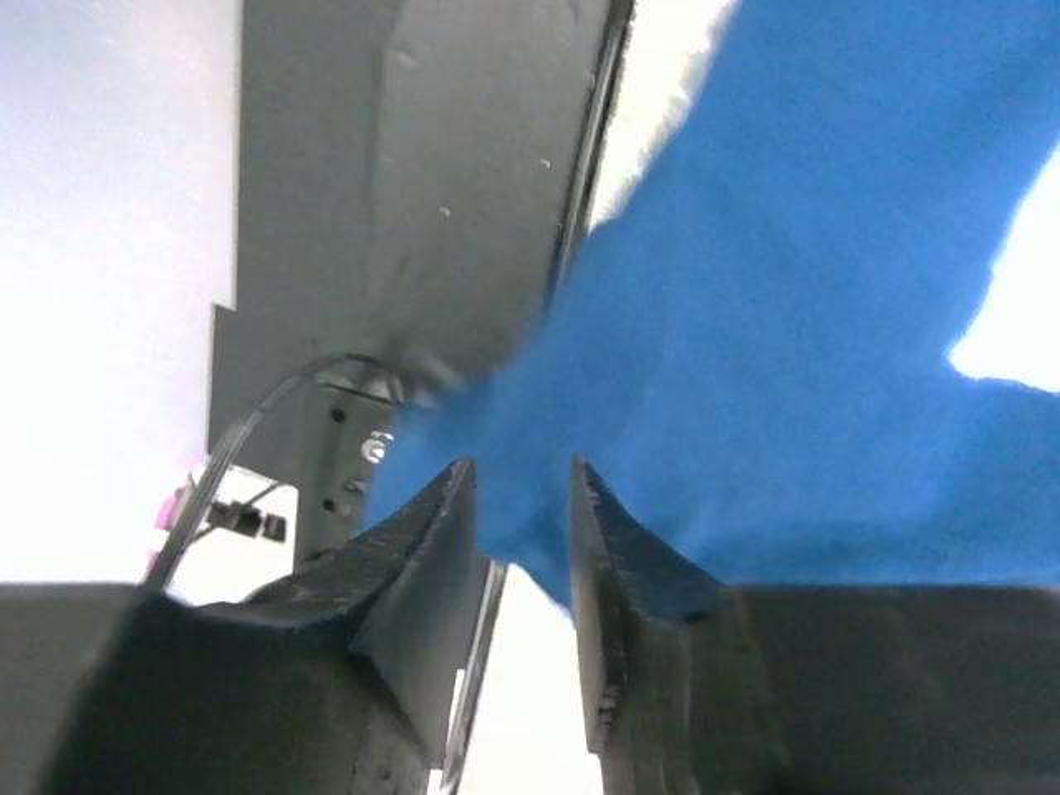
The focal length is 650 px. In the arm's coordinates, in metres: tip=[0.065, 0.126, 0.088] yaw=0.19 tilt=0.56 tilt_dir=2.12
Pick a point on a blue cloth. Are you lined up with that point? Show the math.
Blue cloth: pixel (737, 351)
Spot straight below the gripper: (581, 367)
Error right in the picture ≈ 0.051 m
Error up in the picture ≈ 0.009 m
Picture right, in the arm's axes = (cos(yaw), sin(yaw)) = (cos(0.19), sin(0.19)) = (0.982, 0.189)
Picture up, in the arm's axes = (-sin(yaw), cos(yaw)) = (-0.189, 0.982)
Move = error right × picture right + error up × picture up = 0.051 × (0.982, 0.189) + 0.009 × (-0.189, 0.982) = (0.048, 0.018) m
New position = tip + move = (0.065, 0.126) + (0.048, 0.018) = (0.113, 0.144) m
Length of the move = √(0.048² + 0.018²) = 0.051 m
Lined up (within 0.02 m)? 0.051 ≥ 0.02, so no
